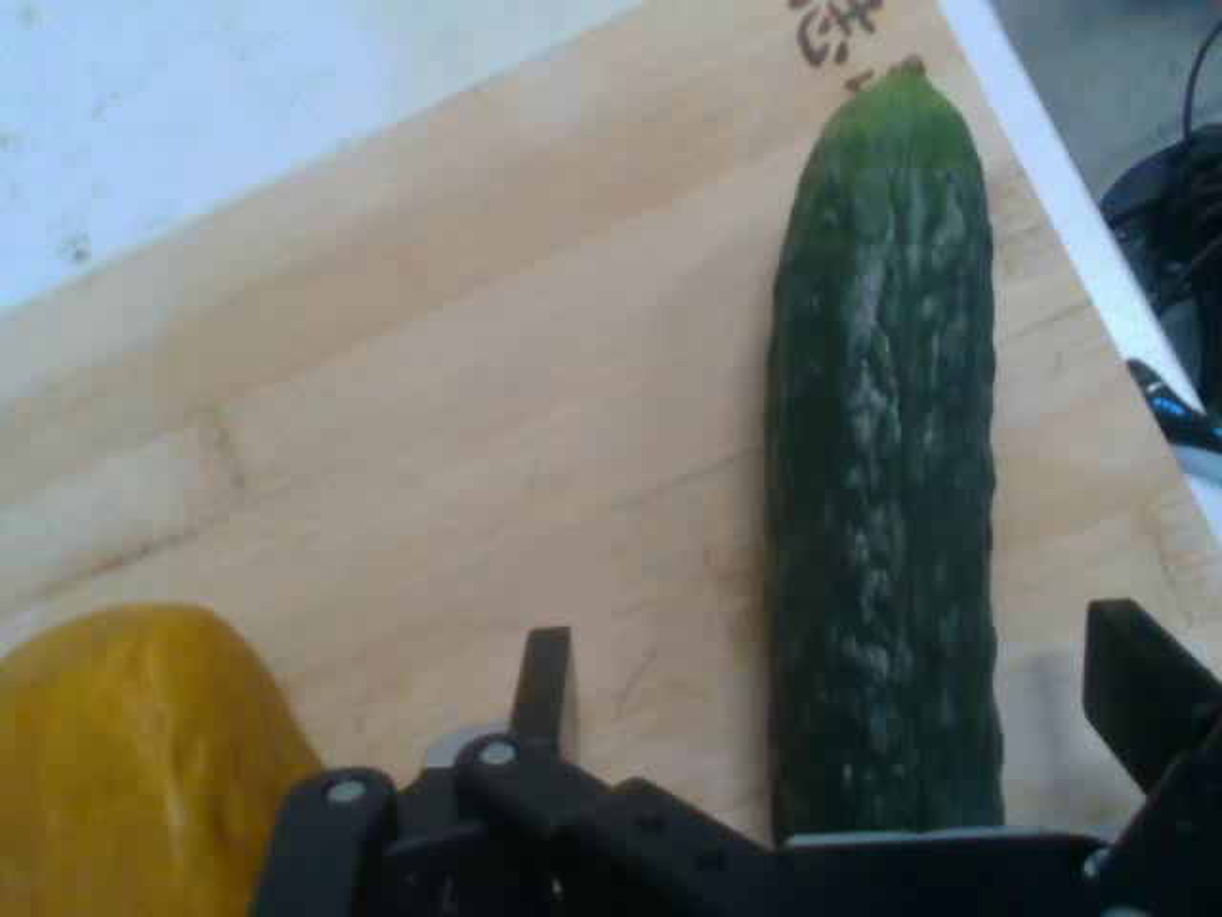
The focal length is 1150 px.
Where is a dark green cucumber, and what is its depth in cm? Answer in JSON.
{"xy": [888, 442], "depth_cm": 19.1}
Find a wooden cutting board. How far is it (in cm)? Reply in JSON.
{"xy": [478, 384], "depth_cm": 24.8}
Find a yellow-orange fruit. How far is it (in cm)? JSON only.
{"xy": [132, 767], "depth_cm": 19.7}
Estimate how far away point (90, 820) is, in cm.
19.4
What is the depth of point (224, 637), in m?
0.224
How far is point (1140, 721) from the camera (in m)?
0.155
